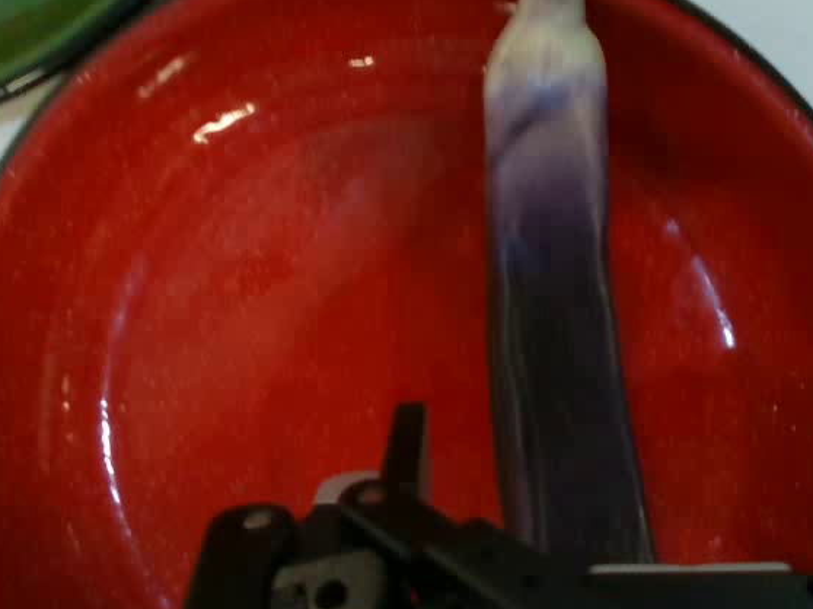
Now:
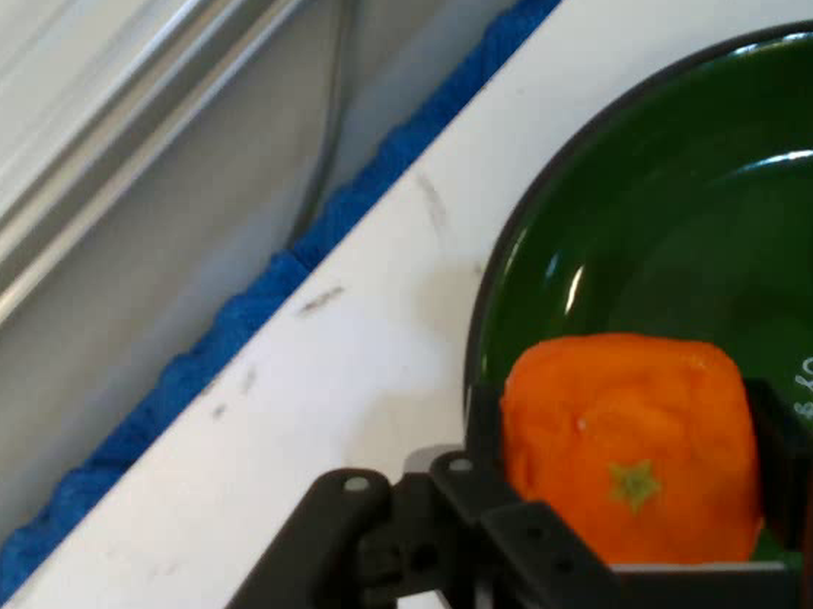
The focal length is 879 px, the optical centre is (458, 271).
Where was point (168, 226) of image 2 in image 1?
out of view
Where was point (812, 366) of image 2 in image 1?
out of view
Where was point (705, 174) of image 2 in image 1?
out of view
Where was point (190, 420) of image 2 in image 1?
out of view
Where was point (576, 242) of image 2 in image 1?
out of view
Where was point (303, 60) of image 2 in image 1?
out of view
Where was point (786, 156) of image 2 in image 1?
out of view
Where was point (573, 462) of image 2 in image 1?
out of view
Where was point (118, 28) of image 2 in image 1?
out of view
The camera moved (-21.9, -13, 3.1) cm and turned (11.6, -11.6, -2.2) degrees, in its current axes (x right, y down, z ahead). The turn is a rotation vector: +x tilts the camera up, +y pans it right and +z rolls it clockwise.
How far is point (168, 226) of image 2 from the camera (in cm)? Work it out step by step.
In image 1: out of view, so can't triangulate
Depth by eye ≈ 57.8 cm
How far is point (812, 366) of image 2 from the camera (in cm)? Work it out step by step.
In image 1: out of view, so can't triangulate
Depth by eye ≈ 27.5 cm
